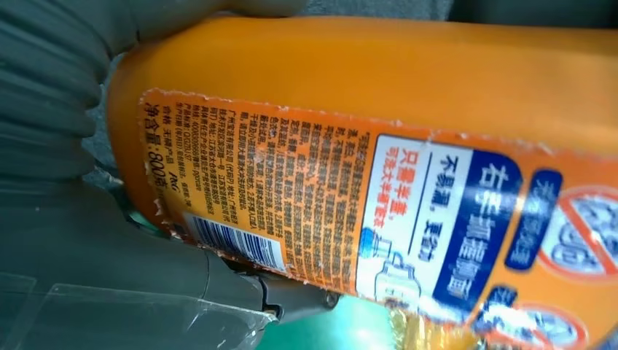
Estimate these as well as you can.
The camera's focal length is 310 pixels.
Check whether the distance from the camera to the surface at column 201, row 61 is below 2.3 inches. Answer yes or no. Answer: No.
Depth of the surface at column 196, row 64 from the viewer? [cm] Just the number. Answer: 8.5
